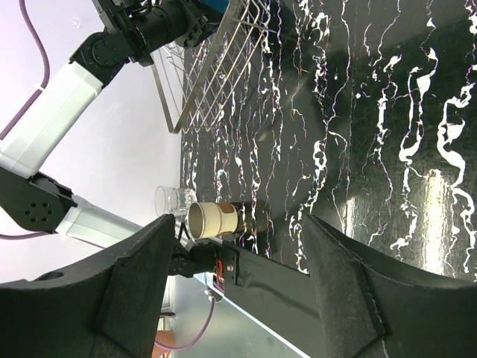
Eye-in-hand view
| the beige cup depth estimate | 22.6 inches |
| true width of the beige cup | 2.6 inches |
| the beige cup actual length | 4.2 inches |
